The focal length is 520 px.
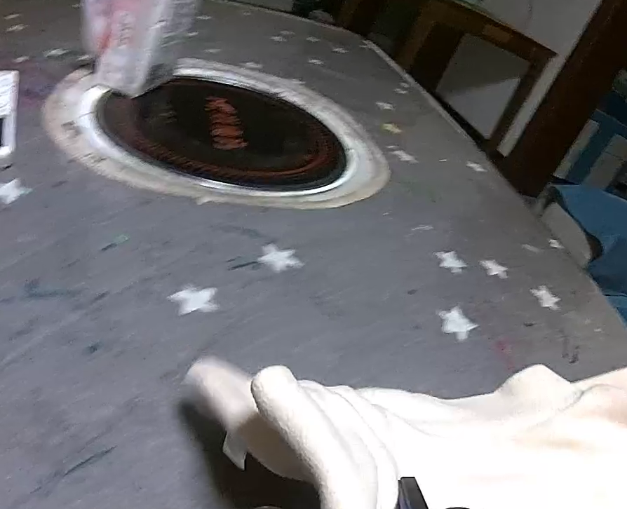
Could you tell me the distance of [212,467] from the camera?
0.637ft

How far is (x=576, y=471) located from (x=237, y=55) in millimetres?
611

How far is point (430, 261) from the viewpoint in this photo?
1.244 feet

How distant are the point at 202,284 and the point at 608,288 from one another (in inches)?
49.21

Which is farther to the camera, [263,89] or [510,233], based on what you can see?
[263,89]

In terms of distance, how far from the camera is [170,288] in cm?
26.9

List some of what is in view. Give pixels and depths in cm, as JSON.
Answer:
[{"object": "white garment", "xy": [535, 444], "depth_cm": 18.4}, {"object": "tissue pack", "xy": [142, 31], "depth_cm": 42.3}, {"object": "grey star-patterned table", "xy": [78, 326], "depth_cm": 22.9}, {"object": "round built-in hotplate", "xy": [219, 133], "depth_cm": 44.7}]

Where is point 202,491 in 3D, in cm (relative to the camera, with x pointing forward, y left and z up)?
(18.4, 4.5, -8.9)

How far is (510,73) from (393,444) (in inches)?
109.16

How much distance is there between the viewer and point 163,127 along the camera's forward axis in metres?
0.428

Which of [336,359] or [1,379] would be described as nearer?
[1,379]

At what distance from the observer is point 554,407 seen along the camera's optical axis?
205mm

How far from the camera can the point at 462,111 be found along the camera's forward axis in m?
2.878

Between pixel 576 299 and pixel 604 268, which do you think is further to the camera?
pixel 604 268

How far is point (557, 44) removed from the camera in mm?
2248

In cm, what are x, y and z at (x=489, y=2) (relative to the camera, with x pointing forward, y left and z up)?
(263.2, -94.2, 149.0)

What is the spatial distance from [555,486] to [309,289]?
0.178m

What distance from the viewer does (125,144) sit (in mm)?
383
